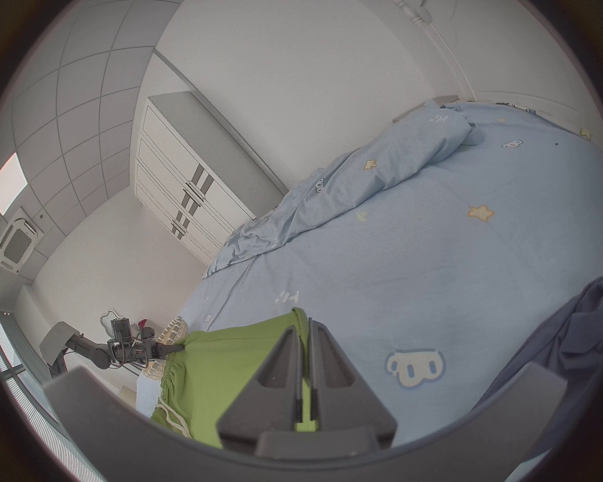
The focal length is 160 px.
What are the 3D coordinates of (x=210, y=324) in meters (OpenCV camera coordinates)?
(-0.288, 0.264, 0.445)

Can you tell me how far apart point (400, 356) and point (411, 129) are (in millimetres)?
487

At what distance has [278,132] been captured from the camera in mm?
1255

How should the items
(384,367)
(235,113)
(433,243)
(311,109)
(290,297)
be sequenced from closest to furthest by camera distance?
(384,367)
(433,243)
(290,297)
(311,109)
(235,113)

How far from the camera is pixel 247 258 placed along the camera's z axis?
67.1cm

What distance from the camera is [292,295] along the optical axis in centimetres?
30.0

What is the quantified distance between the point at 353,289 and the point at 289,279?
0.545 ft

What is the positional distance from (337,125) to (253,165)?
2.779 feet

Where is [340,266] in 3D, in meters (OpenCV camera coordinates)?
(0.068, 0.043, 0.269)

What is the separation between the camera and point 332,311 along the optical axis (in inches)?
8.40

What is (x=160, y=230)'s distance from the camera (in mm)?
1942

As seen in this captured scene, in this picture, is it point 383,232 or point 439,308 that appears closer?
point 439,308

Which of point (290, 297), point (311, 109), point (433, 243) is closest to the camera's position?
point (433, 243)

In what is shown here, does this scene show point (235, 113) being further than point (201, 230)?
No

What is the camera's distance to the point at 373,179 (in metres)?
0.345

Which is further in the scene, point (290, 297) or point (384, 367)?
point (290, 297)

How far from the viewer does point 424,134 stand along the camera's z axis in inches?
10.82

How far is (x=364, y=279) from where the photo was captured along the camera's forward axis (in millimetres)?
218

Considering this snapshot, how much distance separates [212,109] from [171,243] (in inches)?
73.63

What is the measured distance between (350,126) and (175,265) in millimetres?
2843

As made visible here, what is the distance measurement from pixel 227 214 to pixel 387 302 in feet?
4.764

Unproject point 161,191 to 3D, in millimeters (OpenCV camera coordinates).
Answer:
(-1568, -563, 1433)

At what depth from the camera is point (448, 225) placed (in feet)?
0.567
